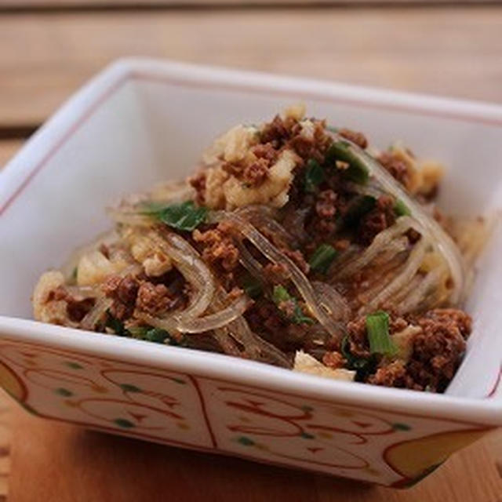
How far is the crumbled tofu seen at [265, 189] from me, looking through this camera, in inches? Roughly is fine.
14in
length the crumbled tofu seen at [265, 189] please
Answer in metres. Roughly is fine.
0.02m
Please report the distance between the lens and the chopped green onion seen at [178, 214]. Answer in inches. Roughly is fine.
14in
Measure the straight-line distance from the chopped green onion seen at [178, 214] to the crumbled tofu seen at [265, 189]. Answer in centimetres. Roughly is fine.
2cm
